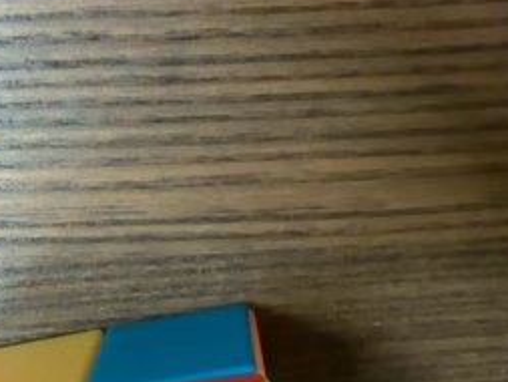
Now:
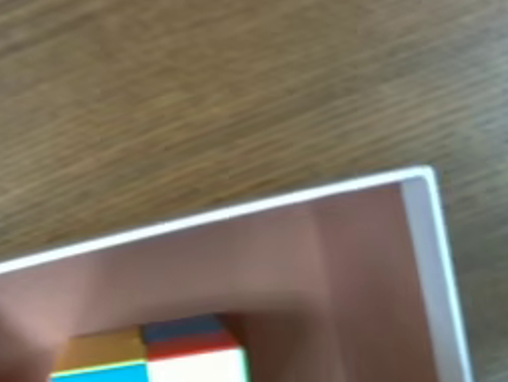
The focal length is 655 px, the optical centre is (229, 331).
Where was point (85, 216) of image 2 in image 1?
out of view
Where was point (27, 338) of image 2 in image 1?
out of view
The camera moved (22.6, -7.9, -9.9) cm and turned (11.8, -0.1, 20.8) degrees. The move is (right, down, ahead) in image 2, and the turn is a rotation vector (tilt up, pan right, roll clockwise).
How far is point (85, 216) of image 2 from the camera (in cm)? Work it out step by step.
Match in image 1: out of view, so can't triangulate
Estimated depth ≈ 20.5 cm
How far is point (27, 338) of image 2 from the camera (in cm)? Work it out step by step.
Match in image 1: out of view, so can't triangulate
Estimated depth ≈ 20.9 cm
